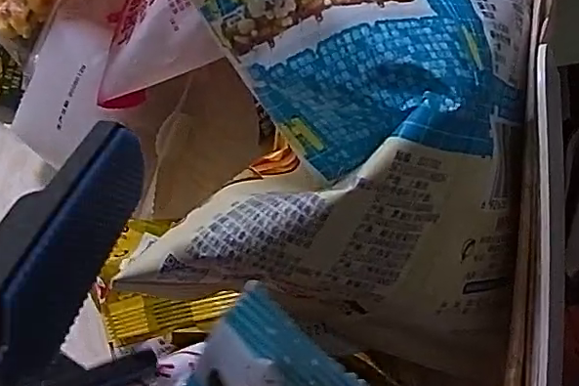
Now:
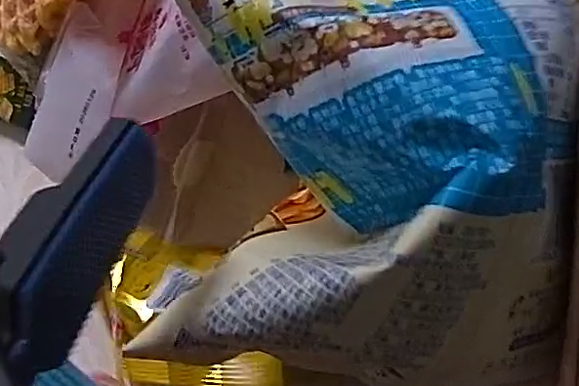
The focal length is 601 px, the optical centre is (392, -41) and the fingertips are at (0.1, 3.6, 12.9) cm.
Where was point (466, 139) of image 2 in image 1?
[421, 83]
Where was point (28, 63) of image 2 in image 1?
[18, 45]
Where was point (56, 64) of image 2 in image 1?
[45, 46]
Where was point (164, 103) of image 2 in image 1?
[152, 72]
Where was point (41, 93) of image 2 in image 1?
[30, 73]
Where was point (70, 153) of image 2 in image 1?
[58, 126]
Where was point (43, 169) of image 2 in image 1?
[30, 143]
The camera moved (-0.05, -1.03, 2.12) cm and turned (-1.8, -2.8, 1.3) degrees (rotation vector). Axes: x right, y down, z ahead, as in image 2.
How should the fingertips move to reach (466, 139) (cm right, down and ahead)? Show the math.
Match in image 1: (421, 83)
Lens distortion: small
With the camera's turn undone = (421, 83) rotated by (1.8, 2.8, -1.3) degrees = (453, 63)
Parallax in y = 63 - 139 = -76 px
Pixels from centre = 63 - (-41) = 104 px
Depth = (focal length * move down - pixels from centre * move ahead) / parallax = (601 * (-1.03) - 104 * 2.12) / (-76) = (-619.03 - 220.48) / (-76) = -839.51 / (-76) = 11.0 cm
Right of the camera = (x - centre x) * depth / focal length = (466 - 392) * 11.0 / 601 = 1.4 cm
Down from the camera = (y - centre y) * depth / focal length = (139 - (-41)) * 11.0 / 601 = 3.3 cm
From the fingertips = (right, down, depth) - fingertips = (1.4, 3.3, 11.0) - (0.1, 3.6, 12.9) = (1.3, -0.3, -1.9) cm
Between the fingers? yes
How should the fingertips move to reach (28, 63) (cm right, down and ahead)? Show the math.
Match in image 1: (18, 45)
Lens distortion: too large to triangulate
Estimated depth ~ 25.1 cm
Right of the camera ~ -17.7 cm
Down from the camera ~ 5.0 cm
From the fingertips = (right, down, depth) - fingertips = (-17.7, 5.0, 25.1) - (0.1, 3.6, 12.9) = (-17.8, 1.4, 12.2) cm
Between the fingers? no
